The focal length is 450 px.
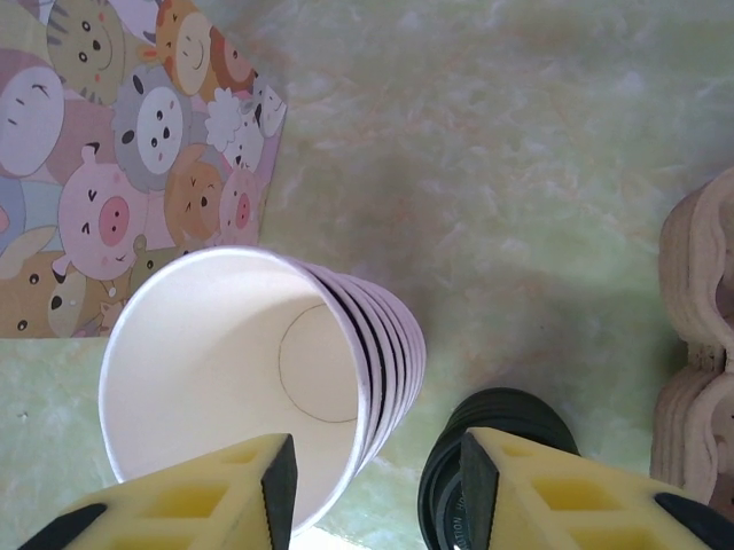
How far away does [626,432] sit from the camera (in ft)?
1.005

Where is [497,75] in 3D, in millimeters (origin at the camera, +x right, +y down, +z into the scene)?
(103, -163, 359)

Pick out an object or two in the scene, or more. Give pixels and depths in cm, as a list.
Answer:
- lids (499, 416): 24.2 cm

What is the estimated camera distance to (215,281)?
156 mm

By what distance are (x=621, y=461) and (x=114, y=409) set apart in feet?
1.032

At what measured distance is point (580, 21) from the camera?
0.348 metres

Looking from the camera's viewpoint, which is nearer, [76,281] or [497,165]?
[76,281]

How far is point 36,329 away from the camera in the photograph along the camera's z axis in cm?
20.6

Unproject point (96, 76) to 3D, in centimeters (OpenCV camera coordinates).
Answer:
(-13.7, -10.0, 22.1)

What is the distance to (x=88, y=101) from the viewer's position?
21.8 cm

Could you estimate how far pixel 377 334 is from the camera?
0.160 m

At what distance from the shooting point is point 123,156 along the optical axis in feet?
0.788

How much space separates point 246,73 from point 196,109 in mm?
67

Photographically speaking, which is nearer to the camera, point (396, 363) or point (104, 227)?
point (396, 363)

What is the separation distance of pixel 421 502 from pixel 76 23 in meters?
0.287

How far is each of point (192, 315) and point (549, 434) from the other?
7.18 inches

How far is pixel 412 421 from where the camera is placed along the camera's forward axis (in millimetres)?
342

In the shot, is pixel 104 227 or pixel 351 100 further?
pixel 351 100
